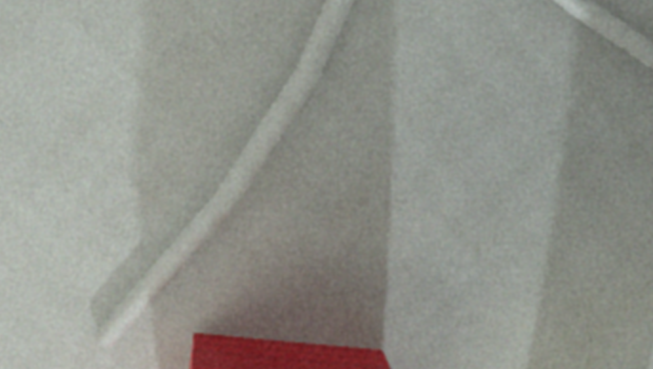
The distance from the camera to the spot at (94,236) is 18.0 cm.
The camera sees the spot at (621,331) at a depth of 20.6 cm.
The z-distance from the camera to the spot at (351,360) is 18.9 cm.
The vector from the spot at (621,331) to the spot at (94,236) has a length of 13.3 cm.
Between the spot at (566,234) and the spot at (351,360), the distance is 6.0 cm.
